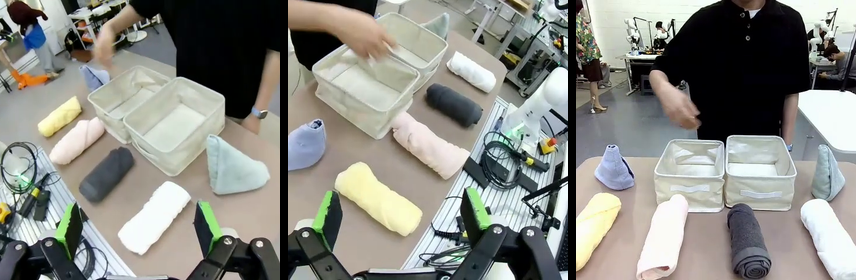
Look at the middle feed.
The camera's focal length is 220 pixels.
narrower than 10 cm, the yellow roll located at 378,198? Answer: yes
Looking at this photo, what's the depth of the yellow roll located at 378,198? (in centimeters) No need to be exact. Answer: approx. 53 cm
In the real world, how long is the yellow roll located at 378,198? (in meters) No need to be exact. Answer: approx. 0.23 m
